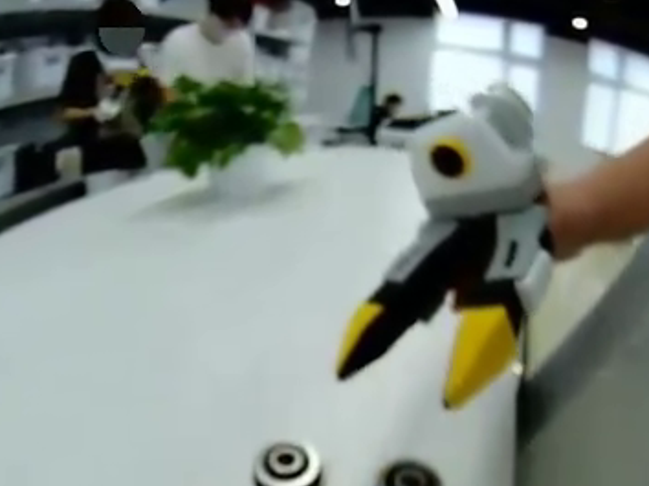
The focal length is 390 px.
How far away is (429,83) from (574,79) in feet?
6.257

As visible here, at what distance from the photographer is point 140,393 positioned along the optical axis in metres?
0.293

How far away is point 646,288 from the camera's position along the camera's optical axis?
216 millimetres

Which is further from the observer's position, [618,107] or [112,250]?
[618,107]

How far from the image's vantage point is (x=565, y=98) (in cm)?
405.6

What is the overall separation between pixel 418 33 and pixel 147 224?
4980 millimetres

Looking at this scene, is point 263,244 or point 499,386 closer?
point 499,386

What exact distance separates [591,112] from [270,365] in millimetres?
5308

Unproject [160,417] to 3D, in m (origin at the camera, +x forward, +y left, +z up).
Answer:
(0.267, 0.133, -0.131)

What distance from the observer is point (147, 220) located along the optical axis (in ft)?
2.537

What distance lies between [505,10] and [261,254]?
525.7 centimetres

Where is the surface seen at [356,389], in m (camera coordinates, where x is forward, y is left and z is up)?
(0.303, -0.026, -0.120)

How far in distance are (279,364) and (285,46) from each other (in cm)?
440.5

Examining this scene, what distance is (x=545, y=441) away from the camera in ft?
0.817

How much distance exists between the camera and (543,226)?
19.9cm

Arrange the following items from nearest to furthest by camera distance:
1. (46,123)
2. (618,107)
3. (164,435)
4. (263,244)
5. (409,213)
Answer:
1. (164,435)
2. (263,244)
3. (409,213)
4. (46,123)
5. (618,107)

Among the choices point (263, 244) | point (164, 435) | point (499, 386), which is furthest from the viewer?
point (263, 244)

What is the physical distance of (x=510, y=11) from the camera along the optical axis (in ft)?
13.230

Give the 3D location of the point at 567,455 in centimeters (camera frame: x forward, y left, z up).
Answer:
(21.7, -18.2, -14.9)

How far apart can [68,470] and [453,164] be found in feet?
1.110

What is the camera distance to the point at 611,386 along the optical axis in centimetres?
21.5

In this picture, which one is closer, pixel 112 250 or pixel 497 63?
pixel 112 250

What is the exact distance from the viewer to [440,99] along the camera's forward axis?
4664mm
